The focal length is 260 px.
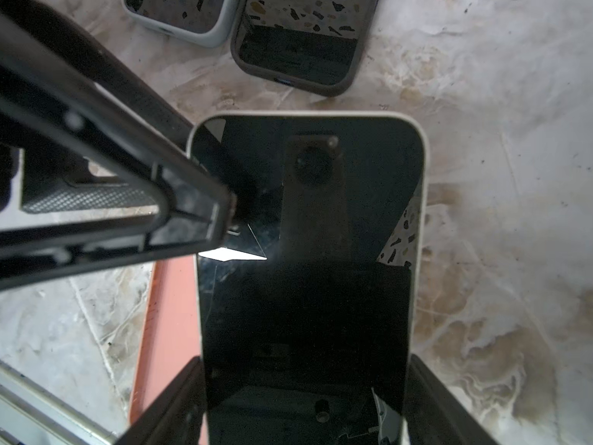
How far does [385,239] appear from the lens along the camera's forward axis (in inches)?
3.26

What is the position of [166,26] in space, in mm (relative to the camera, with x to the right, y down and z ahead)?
(-77, -110, 157)

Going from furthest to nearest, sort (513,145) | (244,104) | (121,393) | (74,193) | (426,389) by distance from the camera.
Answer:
1. (121,393)
2. (244,104)
3. (513,145)
4. (74,193)
5. (426,389)

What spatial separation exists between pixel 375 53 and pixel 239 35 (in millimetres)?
77

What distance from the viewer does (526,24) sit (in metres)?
0.122

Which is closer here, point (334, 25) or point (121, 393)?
point (334, 25)

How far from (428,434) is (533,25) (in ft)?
0.570

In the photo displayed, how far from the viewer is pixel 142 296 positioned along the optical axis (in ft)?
0.575

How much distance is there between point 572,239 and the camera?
4.69 inches

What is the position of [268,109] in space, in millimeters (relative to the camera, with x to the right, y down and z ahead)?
(-16, -62, 153)

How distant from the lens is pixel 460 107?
12.9 cm

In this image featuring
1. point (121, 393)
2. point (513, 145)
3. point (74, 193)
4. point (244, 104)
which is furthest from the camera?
point (121, 393)

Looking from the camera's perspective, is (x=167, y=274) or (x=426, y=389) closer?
(x=426, y=389)

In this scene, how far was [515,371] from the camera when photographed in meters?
0.125

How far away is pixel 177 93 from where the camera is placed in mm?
167

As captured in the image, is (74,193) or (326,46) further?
(326,46)

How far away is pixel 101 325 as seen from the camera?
184 millimetres

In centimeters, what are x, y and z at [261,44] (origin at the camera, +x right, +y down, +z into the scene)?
(-1.9, -9.3, 14.4)

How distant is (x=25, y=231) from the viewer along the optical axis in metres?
0.054

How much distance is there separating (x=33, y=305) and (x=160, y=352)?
0.364 feet

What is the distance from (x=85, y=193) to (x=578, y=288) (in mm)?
222

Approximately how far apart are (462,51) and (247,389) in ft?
0.575

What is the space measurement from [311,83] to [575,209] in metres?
0.142
